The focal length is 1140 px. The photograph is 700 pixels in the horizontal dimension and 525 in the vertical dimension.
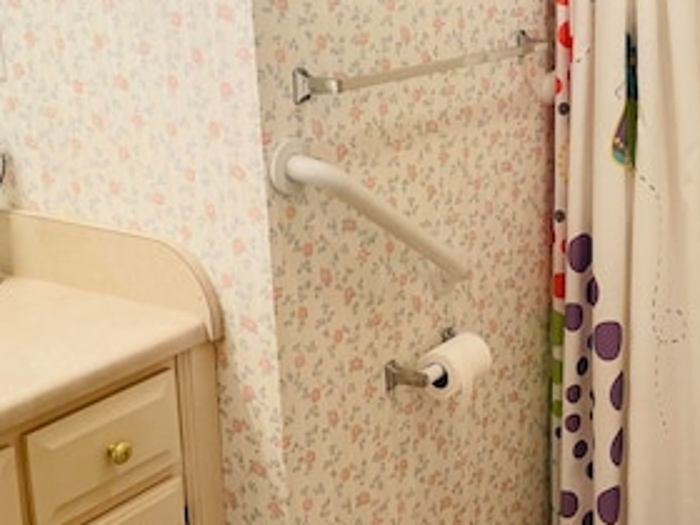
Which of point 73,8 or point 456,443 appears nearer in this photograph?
point 73,8

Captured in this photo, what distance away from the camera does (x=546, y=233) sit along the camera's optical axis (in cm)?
216

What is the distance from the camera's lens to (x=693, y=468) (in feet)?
6.77

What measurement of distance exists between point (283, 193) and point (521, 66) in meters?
0.64

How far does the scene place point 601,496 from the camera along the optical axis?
6.96 feet

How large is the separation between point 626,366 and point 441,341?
1.24 feet

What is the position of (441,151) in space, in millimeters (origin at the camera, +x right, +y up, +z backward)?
(150, 183, -1862)

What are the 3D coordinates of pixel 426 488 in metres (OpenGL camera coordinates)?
(0.13, -0.38, -1.97)

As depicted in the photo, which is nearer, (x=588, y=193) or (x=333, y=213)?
(x=333, y=213)

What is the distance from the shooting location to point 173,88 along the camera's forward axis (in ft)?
5.32

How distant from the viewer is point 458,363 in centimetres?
182

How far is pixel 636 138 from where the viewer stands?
1952 mm

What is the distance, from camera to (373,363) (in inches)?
71.0

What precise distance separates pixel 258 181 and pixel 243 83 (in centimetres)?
13

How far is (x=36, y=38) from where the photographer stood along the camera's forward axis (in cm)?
178

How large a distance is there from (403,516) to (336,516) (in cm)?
18

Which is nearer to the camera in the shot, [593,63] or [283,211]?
[283,211]

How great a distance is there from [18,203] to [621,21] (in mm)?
1037

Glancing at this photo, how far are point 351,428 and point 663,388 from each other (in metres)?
0.62

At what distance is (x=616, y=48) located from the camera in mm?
1908

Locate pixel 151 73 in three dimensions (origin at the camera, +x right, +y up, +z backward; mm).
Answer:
(-276, 268, -1642)
